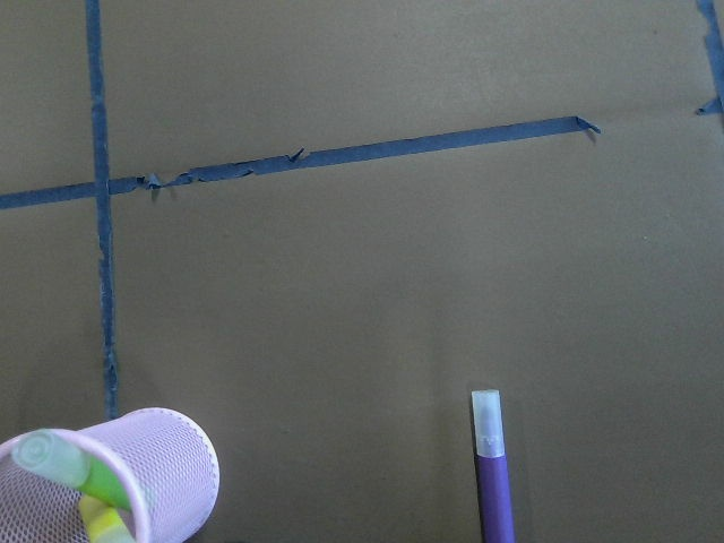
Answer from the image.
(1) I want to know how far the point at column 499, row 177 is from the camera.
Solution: 12.7 inches.
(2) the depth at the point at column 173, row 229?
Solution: 13.2 inches.
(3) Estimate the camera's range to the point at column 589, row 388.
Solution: 12.0 inches.
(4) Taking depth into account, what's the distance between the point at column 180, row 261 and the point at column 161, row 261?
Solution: 0.5 inches.
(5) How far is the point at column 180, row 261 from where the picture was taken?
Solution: 13.1 inches.
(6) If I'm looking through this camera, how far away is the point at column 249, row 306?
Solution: 12.8 inches.
